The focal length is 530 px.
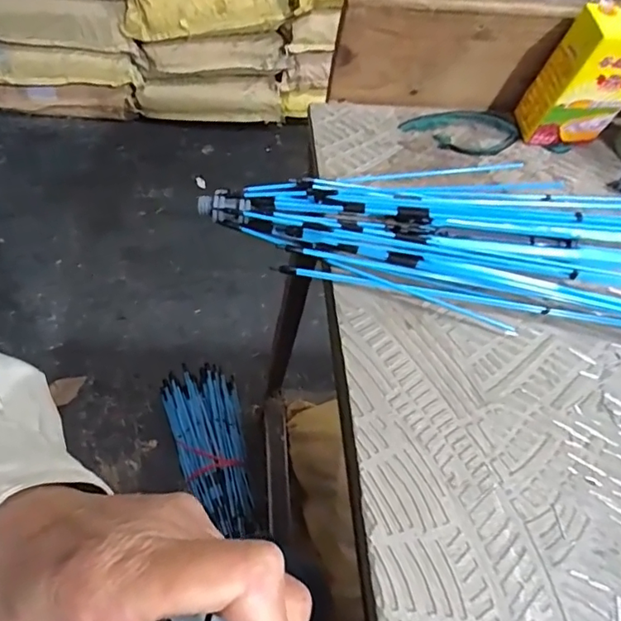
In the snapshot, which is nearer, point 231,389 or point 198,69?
point 231,389

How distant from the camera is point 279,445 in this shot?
0.972 m

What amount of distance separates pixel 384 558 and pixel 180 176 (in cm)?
128.3

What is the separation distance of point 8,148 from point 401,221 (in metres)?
1.390

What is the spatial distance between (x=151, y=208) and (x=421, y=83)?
1008 mm

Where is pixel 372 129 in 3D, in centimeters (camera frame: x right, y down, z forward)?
(5.2, -16.1, 47.7)

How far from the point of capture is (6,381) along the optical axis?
0.784 feet

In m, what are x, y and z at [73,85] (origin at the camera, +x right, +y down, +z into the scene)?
(-0.643, -0.607, 1.350)

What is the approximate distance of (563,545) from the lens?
12.61 inches

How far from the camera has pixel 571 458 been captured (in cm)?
34.9

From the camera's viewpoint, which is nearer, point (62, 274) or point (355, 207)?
point (355, 207)

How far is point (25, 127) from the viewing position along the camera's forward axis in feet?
4.605

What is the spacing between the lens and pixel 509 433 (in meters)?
0.350

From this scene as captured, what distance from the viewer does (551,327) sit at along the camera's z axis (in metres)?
0.399

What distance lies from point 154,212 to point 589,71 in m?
1.093

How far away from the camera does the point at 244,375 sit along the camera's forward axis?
1.131 meters

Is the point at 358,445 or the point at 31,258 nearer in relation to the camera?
the point at 358,445

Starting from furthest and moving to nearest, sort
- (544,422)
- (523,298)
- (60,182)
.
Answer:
1. (60,182)
2. (523,298)
3. (544,422)

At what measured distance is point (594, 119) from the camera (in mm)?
477

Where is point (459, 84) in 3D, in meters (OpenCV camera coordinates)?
(0.130, -0.204, 0.494)

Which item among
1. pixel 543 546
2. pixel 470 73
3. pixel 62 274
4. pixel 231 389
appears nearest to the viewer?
pixel 543 546

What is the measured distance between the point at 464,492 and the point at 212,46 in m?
1.334

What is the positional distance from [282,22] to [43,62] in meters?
0.619
